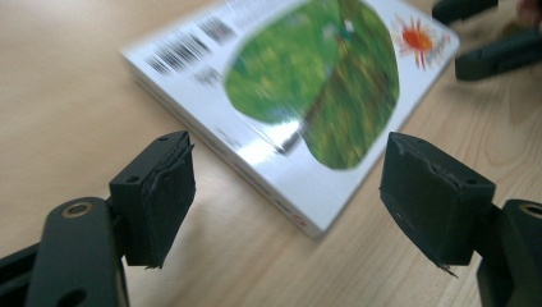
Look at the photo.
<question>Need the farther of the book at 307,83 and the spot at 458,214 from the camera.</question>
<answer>The book at 307,83</answer>
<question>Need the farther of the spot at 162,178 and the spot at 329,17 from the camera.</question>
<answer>The spot at 329,17</answer>
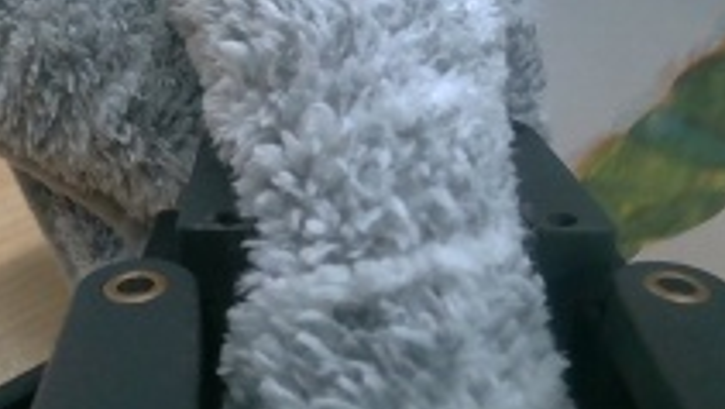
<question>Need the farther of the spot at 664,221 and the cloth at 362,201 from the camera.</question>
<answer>The spot at 664,221</answer>
